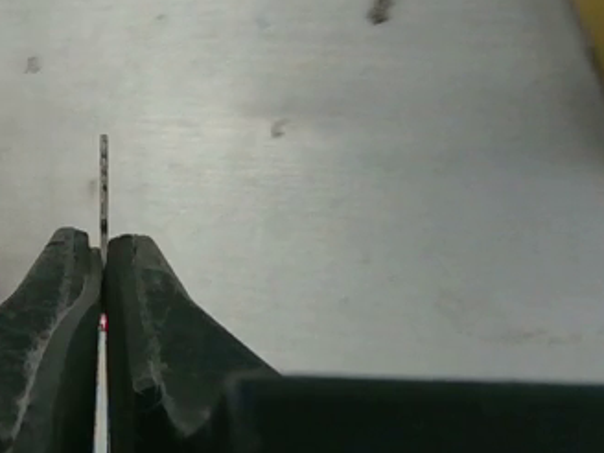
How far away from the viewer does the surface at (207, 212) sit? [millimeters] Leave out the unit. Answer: 245
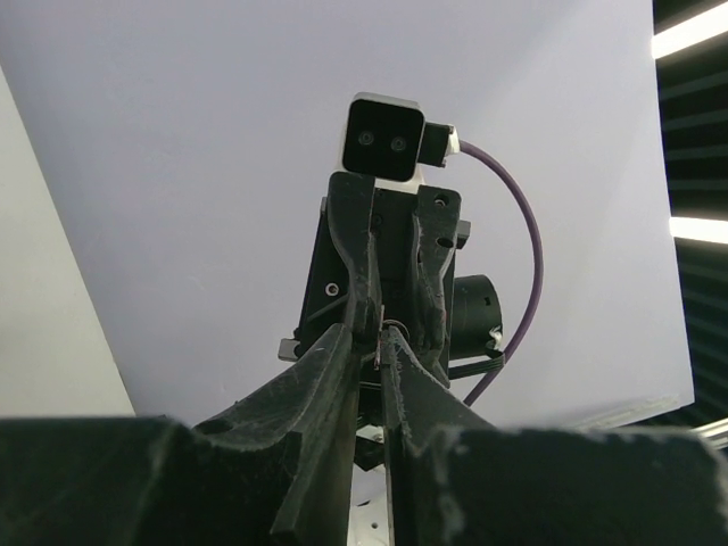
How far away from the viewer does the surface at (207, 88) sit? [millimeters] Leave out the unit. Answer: 704
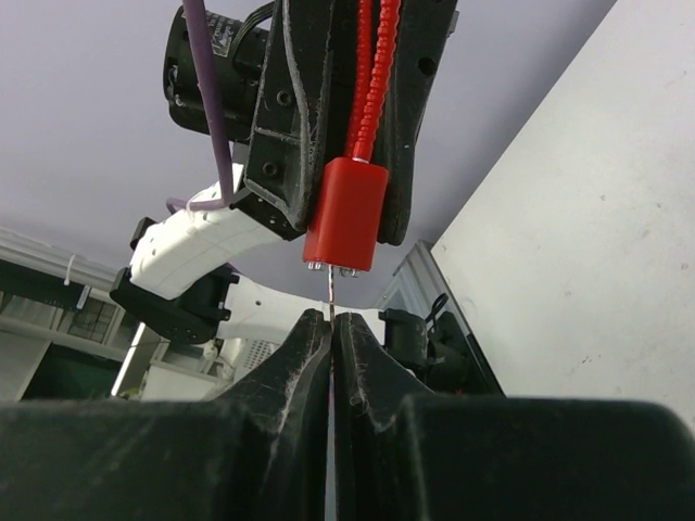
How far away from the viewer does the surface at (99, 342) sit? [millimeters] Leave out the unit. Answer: 2965
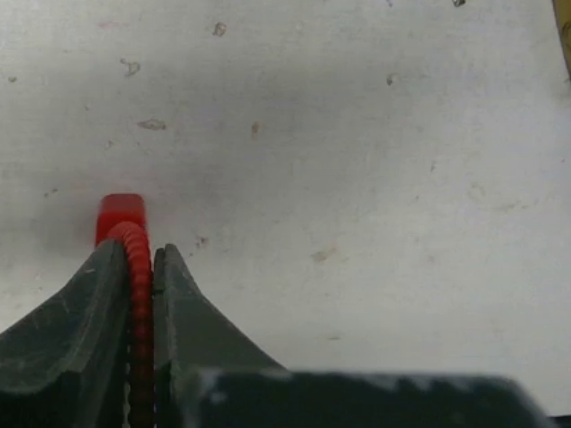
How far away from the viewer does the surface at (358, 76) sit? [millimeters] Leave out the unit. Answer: 256
